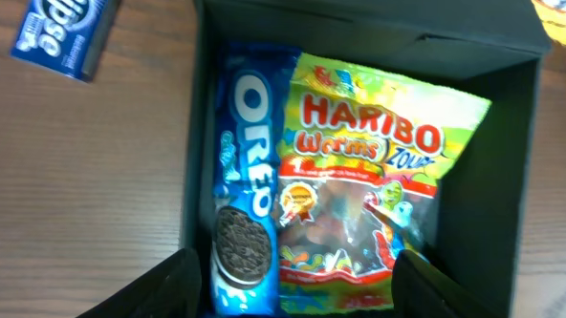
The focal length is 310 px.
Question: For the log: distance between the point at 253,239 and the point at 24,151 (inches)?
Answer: 6.5 in

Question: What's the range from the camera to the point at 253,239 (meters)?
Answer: 0.181 m

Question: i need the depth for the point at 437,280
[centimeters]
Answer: 7.1 cm

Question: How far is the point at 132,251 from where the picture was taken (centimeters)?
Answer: 22.3 cm

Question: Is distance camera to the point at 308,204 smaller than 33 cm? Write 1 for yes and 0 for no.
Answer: 1

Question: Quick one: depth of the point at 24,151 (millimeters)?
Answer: 209 mm

